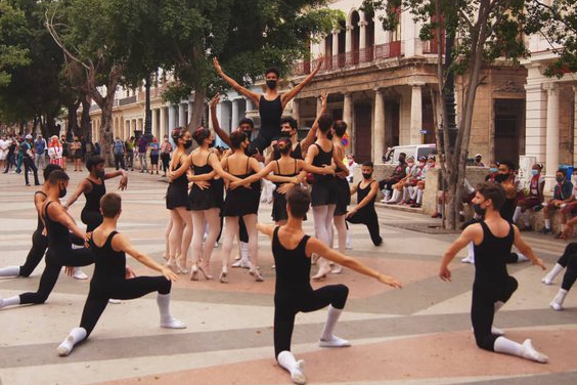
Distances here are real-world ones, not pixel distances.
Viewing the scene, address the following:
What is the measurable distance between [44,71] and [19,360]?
4279 cm

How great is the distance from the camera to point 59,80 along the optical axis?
4603 cm

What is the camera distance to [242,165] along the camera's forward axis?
29.2 feet

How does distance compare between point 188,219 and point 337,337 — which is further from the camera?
point 188,219

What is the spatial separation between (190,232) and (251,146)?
1.49m

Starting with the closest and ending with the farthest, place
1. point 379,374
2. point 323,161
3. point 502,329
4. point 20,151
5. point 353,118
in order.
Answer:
point 379,374 < point 502,329 < point 323,161 < point 20,151 < point 353,118

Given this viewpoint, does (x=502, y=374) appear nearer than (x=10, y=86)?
Yes

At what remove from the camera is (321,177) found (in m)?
9.30

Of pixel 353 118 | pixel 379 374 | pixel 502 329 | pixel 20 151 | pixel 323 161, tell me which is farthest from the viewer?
pixel 353 118

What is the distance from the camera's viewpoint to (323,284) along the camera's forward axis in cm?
888

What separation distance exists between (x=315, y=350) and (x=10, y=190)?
62.2 ft

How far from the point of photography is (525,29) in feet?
46.9

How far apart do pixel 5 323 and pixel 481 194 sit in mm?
4372

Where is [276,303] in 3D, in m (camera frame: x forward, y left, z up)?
(5.68, 0.09, -0.82)

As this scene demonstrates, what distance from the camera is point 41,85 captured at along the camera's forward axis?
46899mm

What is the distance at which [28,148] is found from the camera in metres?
25.0

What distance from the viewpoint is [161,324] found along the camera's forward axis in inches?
269

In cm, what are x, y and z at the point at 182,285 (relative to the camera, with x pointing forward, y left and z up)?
(869, 120, -105)

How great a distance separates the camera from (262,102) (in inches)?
399

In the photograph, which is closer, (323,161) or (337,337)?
(337,337)

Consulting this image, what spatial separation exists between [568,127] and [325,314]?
2397 cm

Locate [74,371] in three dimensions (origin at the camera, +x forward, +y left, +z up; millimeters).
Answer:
(5630, 1582, -1317)

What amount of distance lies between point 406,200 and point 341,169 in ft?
31.8
